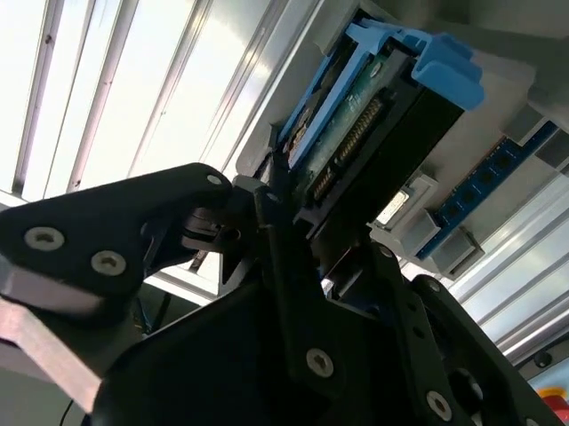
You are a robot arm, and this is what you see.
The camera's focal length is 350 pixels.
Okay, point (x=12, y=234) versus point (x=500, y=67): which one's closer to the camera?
point (x=12, y=234)
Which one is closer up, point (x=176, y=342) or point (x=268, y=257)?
point (x=176, y=342)
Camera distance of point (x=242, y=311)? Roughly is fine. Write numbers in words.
seventy-seven millimetres
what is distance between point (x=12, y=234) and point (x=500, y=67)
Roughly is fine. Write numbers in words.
two hundred sixty-six millimetres
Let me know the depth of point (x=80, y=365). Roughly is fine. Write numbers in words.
fifty-nine millimetres
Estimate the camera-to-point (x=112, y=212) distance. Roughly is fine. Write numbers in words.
seventy-nine millimetres
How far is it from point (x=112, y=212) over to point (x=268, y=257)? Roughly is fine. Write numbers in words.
thirty-eight millimetres
